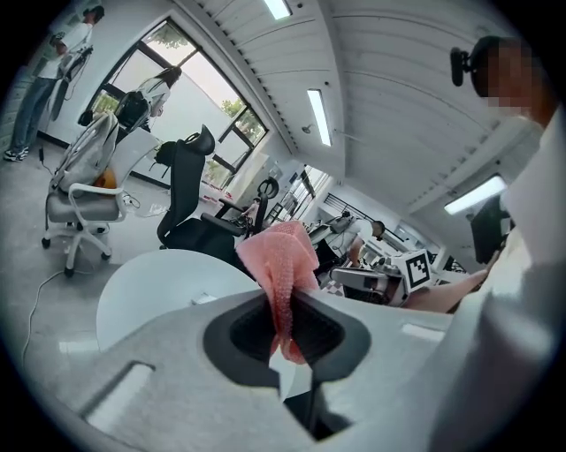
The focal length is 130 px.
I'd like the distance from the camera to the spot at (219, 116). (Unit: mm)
Approximately 2267 mm

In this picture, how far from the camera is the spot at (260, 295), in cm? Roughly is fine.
Approximately 9 cm

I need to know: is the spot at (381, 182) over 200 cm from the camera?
Yes

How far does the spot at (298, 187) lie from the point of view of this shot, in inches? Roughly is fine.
Approximately 171 in

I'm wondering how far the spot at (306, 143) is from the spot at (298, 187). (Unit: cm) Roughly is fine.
Approximately 143 cm

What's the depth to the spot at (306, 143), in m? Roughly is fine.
Approximately 3.38 m

